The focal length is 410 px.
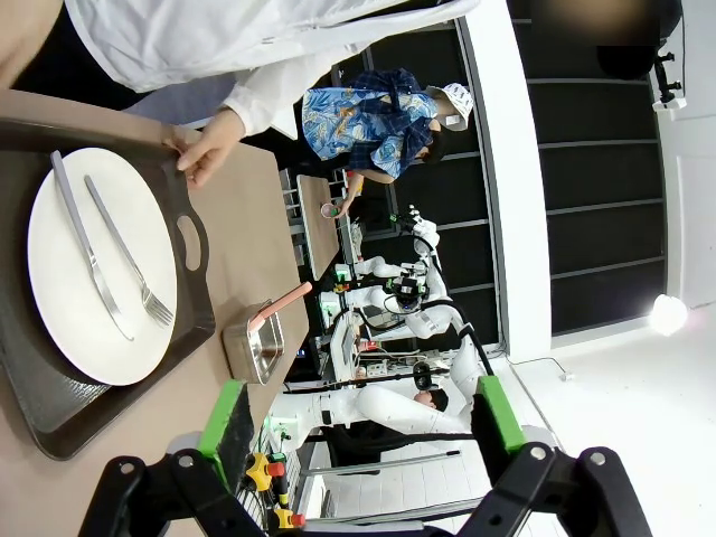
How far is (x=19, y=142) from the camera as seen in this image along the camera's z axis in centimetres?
26.1

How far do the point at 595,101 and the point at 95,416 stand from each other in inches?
222.44

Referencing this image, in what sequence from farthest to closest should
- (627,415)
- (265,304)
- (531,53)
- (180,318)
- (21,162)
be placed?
(531,53)
(627,415)
(265,304)
(180,318)
(21,162)

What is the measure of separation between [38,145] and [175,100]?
2.24 meters

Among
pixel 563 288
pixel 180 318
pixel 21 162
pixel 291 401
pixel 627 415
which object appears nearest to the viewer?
pixel 21 162

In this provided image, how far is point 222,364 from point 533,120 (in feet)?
15.52

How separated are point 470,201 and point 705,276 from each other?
3419mm

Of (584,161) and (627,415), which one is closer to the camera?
(627,415)

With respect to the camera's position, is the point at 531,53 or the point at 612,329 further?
the point at 612,329

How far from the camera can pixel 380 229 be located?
4911 mm

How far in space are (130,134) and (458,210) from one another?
4.69 meters

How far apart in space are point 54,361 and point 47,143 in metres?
0.21

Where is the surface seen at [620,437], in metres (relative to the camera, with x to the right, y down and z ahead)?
(2.435, 1.506, 2.990)

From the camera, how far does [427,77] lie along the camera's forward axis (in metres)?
4.42

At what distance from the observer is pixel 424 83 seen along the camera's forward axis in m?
4.45

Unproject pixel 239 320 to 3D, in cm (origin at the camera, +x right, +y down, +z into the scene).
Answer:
(-21.6, 8.5, 73.1)

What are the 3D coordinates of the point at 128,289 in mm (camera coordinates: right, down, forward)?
(-261, 16, 416)

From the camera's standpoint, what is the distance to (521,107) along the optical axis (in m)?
4.23

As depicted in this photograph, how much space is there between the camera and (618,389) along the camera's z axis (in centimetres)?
368.8

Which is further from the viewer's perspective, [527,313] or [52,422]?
[527,313]

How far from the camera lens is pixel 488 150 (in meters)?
4.45

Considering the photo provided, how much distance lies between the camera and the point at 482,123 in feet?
14.41

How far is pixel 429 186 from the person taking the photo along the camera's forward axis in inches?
188.57
